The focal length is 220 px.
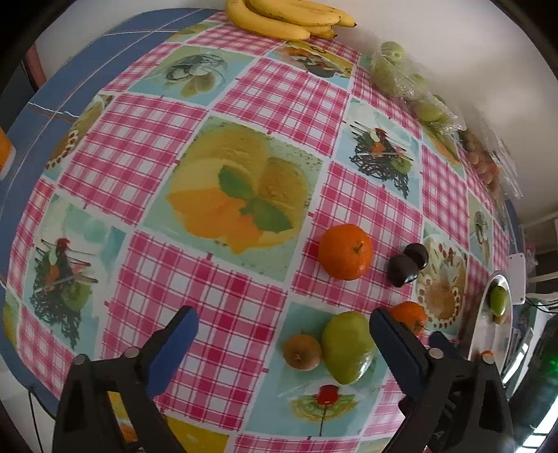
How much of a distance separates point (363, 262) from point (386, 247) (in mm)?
61

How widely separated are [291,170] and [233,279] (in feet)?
0.32

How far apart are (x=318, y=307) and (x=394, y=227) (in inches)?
4.25

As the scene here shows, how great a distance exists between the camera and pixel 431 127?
0.819 feet

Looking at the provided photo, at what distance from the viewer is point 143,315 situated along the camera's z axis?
0.12 m

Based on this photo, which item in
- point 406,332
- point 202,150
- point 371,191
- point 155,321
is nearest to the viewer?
point 406,332

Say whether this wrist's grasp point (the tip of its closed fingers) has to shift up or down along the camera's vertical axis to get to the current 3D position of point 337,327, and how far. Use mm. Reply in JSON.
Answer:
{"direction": "down", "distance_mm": 18}

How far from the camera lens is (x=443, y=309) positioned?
0.621 ft

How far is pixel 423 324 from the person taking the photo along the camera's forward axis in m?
0.14

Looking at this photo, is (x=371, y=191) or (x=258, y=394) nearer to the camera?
(x=258, y=394)

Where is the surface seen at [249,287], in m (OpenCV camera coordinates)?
(-0.023, 0.029, 0.144)

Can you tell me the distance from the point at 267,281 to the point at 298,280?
23mm

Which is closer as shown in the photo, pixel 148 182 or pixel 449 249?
pixel 148 182

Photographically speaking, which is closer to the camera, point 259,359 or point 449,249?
point 259,359

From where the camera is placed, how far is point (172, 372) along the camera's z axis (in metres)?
0.07

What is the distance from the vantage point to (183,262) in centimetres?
13.5

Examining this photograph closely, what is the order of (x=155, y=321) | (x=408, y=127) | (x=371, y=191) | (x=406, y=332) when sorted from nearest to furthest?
(x=406, y=332) → (x=155, y=321) → (x=371, y=191) → (x=408, y=127)

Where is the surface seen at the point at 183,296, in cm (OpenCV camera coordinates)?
(-6.7, 3.4, 13.0)

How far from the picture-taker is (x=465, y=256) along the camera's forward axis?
0.22 metres

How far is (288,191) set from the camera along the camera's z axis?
6.49 inches

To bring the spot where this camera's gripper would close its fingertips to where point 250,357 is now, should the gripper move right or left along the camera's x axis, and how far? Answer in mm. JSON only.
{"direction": "left", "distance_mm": 22}

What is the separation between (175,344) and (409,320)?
16.1 cm

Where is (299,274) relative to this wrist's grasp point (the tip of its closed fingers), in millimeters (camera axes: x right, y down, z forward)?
(12, -14, 24)

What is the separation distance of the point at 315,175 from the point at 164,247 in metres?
0.13

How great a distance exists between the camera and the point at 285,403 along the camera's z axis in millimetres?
131

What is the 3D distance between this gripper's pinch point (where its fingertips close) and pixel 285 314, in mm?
21

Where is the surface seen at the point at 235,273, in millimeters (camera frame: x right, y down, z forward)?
(-32, 19, 143)
